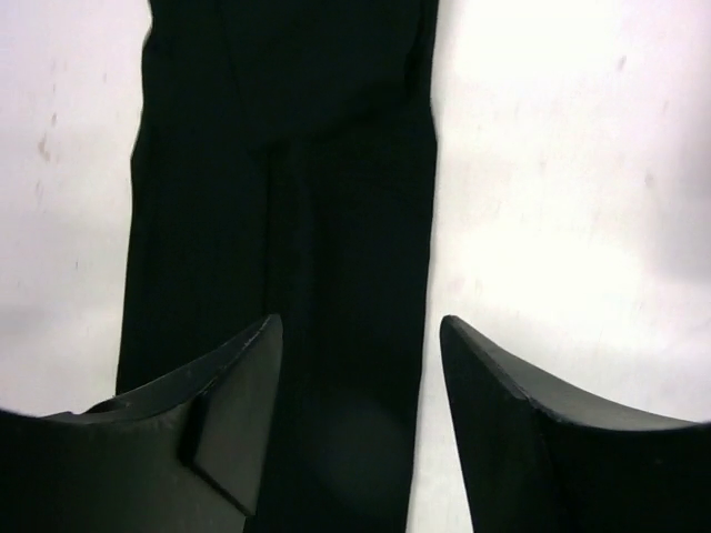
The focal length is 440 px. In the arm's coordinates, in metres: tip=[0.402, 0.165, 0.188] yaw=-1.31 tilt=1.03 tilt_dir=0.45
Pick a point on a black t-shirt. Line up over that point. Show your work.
Black t-shirt: pixel (290, 167)
Going straight down, the gripper lands at: (434, 326)
Offset right in the image: about -0.105 m
Offset up in the image: about 0.121 m
Image right, in the arm's axes = (cos(yaw), sin(yaw)) = (cos(-1.31), sin(-1.31)) = (0.258, -0.966)
Image up, in the arm's axes = (-sin(yaw), cos(yaw)) = (0.966, 0.258)
Move = offset right * image right + offset up * image up = -0.105 * (0.258, -0.966) + 0.121 * (0.966, 0.258) = (0.090, 0.133) m
Target = tip + move = (0.402, 0.165) + (0.090, 0.133) = (0.492, 0.298) m
Distance to move = sqrt(0.090^2 + 0.133^2) = 0.161 m
Lined up before the move (within 0.02 m)? 0.161 >= 0.02, so no
